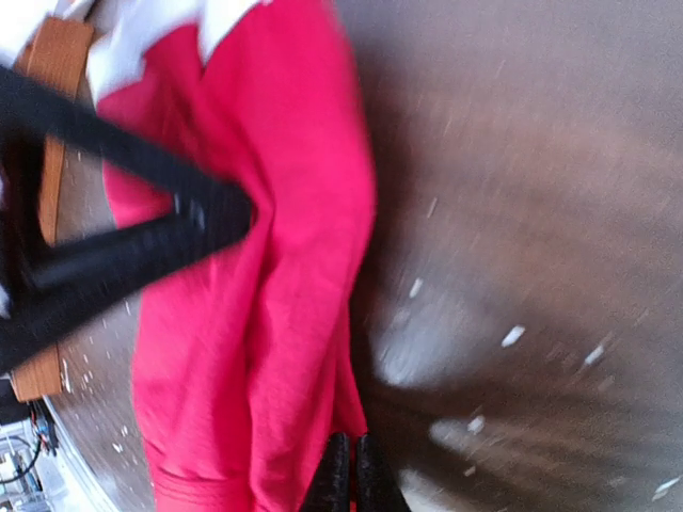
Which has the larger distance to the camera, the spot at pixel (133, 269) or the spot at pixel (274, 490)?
spot at pixel (274, 490)
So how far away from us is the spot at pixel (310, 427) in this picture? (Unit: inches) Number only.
3.9
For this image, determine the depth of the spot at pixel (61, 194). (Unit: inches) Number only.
9.1
